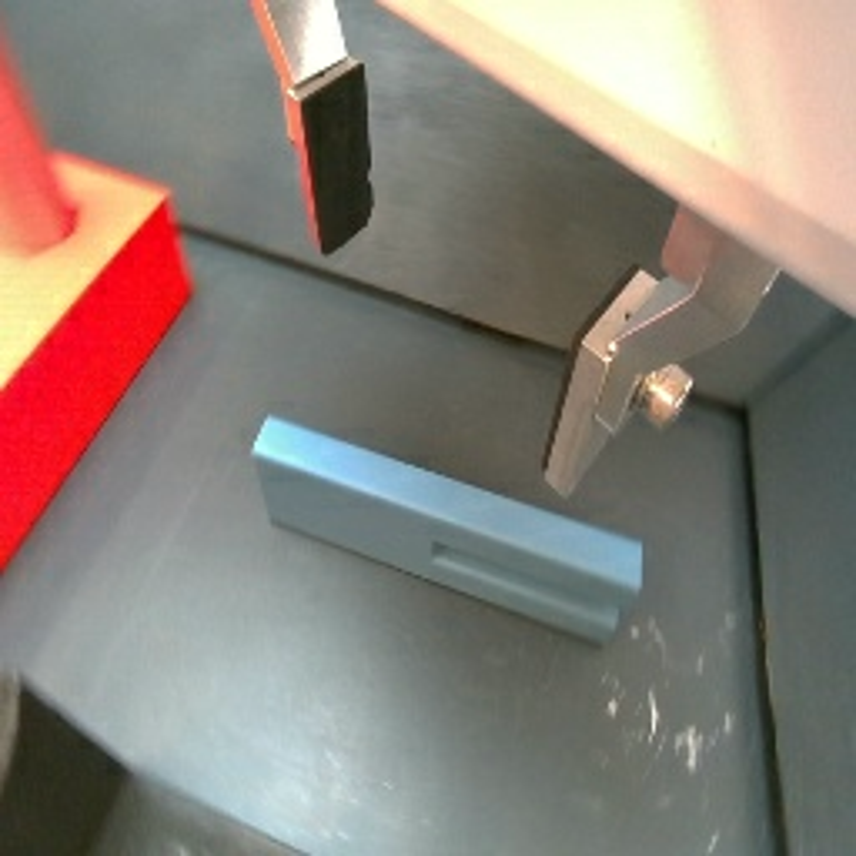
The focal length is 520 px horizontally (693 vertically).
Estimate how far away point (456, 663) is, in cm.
20.9
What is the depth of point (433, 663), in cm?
20.8
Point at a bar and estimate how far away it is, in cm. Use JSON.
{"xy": [446, 523], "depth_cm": 19.5}
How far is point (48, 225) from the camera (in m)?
0.237
